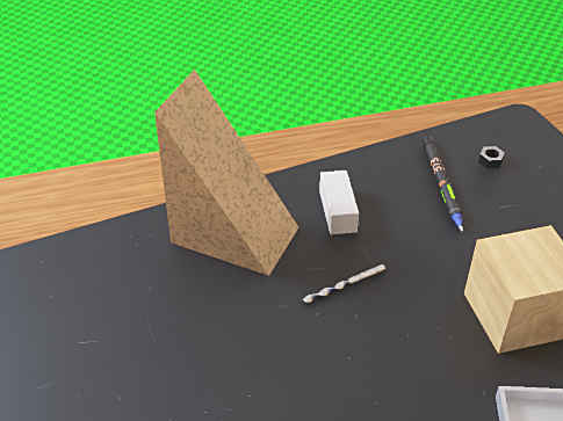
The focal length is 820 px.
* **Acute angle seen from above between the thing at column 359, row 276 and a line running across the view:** 29°
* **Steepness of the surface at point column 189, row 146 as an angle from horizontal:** 56°
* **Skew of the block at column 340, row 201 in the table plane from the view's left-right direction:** 83°
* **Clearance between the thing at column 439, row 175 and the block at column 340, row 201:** 3 in
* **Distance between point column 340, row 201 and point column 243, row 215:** 3 in
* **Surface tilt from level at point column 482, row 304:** 90°
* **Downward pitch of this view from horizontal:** 43°
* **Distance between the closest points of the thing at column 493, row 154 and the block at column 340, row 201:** 4 in
